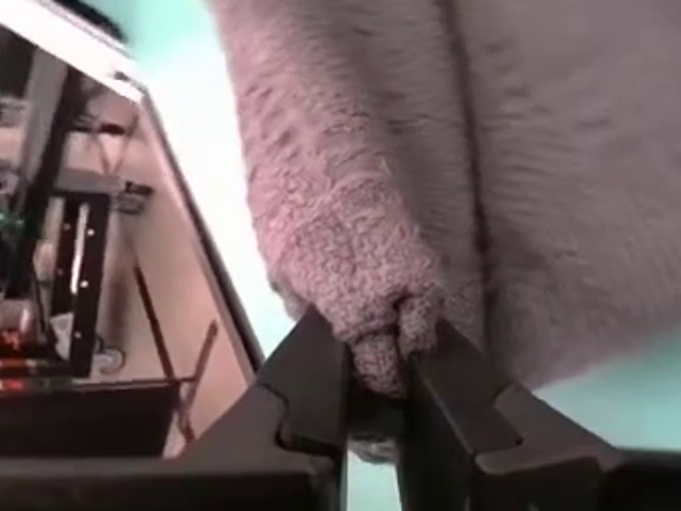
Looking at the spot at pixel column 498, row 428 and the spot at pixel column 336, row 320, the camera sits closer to the spot at pixel column 498, row 428.
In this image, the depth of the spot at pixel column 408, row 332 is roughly 8.8 cm.
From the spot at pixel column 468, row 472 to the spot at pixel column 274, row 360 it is 2.6 cm.
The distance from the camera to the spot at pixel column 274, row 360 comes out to 7.9 cm.
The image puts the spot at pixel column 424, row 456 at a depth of 8.4 cm.
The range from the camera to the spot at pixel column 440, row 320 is 9.3 cm.
